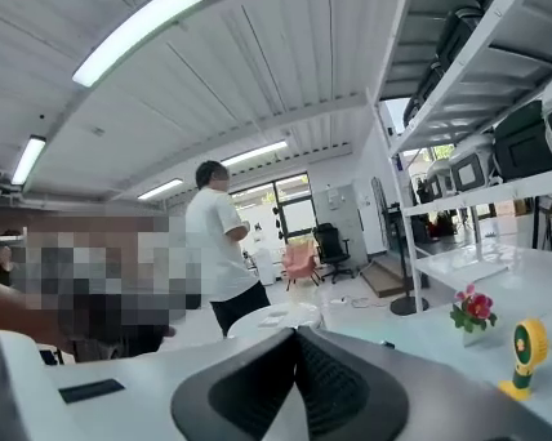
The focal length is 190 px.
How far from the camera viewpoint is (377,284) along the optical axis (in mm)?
2426

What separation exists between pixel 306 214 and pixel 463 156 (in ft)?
12.583

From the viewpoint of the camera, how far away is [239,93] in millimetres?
2308

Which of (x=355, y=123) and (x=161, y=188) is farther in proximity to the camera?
(x=161, y=188)

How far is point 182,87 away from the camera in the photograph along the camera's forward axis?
1978mm

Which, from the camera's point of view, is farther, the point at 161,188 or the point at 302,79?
the point at 161,188

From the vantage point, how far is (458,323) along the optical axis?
12.06 inches

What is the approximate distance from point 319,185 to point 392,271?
257.7 cm

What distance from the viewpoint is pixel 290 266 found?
12.259 feet

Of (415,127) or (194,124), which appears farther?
(194,124)

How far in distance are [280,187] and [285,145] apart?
5.232ft

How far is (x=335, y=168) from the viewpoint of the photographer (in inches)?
171.87

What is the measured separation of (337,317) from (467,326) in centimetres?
197.0

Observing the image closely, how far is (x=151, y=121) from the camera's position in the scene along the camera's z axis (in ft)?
7.799

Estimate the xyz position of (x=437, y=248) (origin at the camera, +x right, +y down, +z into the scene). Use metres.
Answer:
(2.934, 0.475, 2.826)

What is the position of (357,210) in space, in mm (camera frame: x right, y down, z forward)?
(1749, -223, 3949)

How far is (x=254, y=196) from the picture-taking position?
4.832 metres
